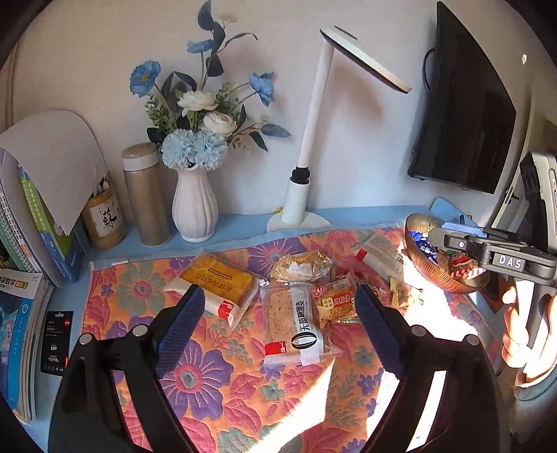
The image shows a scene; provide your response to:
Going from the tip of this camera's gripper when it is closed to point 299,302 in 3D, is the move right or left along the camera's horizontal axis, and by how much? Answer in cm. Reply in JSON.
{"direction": "right", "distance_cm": 3.0}

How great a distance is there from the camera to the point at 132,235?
0.40 metres

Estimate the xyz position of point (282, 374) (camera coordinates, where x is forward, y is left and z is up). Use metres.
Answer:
(0.235, -0.005, -0.188)

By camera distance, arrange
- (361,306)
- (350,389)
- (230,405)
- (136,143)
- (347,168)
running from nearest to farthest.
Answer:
(361,306)
(230,405)
(350,389)
(136,143)
(347,168)

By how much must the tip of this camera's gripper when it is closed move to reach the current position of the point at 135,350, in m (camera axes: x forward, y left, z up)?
(-0.074, 0.052, -0.009)

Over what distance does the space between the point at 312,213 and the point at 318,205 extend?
64mm

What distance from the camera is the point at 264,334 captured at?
279 millimetres

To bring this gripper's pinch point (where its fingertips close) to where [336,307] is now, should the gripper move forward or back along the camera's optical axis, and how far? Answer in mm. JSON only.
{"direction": "forward", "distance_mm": 149}

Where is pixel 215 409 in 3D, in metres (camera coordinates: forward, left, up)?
(0.181, 0.075, -0.214)

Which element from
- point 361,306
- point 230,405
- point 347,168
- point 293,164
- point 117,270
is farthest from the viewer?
point 347,168

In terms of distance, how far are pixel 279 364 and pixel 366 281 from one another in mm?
231

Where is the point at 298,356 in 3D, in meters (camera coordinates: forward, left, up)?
(0.243, -0.025, -0.164)

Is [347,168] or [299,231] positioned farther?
[347,168]

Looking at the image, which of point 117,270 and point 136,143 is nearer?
point 117,270

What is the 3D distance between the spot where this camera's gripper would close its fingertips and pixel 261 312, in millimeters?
204

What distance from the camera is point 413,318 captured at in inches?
12.47

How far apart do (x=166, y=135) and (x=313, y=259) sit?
0.33 metres

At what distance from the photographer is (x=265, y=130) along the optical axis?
1.318 ft

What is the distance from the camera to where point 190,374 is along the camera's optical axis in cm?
21.2

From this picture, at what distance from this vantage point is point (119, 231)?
376mm

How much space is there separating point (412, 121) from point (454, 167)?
223 mm

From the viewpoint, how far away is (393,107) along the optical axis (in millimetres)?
450

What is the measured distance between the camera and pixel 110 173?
1.158 feet

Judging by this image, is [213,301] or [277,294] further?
[277,294]

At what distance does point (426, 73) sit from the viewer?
0.38 meters

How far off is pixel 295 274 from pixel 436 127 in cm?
52.0

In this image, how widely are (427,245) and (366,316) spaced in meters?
0.41
